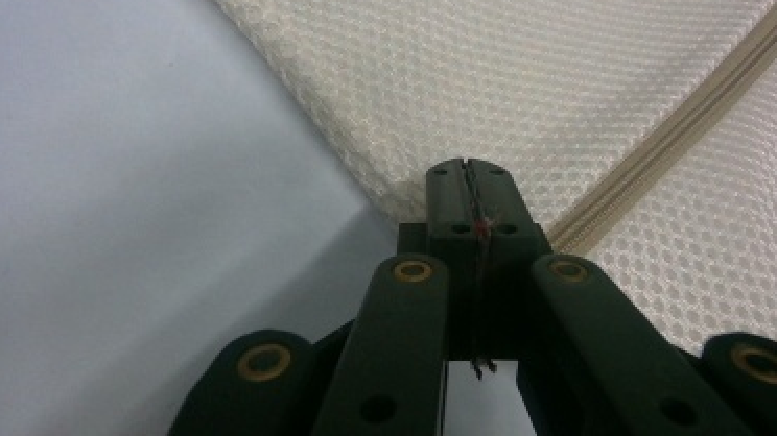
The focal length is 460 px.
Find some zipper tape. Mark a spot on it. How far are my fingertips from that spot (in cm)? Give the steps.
Where the fingertips would meet: at (462, 193), depth ~ 11.2 cm
Zipper tape: at (711, 101), depth ~ 13.0 cm
Forward = object depth - fingertip depth = 13.0 - 11.2 = 1.8 cm
Right of the fingertips ~ 7.4 cm
Down from the fingertips ~ -2.7 cm
Total distance = sqrt(forward**2 + right**2 + down**2) = sqrt(1.8**2 + 7.4**2 + (-2.7)**2) = 8.1 cm
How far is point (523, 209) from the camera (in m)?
0.082
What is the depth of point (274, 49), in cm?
11.6
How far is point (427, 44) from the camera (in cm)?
12.7
